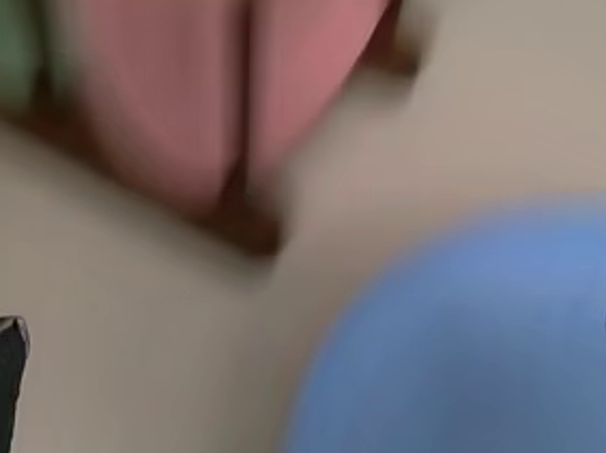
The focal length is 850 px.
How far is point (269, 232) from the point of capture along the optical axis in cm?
30.6

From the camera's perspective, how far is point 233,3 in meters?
0.228

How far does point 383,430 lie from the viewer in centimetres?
24.2

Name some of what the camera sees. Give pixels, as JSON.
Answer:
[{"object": "rack", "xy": [246, 222]}]

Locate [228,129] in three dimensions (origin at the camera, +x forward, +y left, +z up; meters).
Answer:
(0.252, 0.022, 0.028)

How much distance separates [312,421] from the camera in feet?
0.792

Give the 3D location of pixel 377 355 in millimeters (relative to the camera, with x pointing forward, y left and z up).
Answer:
(258, -22, -39)

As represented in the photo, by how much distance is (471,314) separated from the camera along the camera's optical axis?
269 millimetres

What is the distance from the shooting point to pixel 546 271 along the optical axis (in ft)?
0.919

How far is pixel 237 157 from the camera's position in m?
0.260

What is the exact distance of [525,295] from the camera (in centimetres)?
27.5
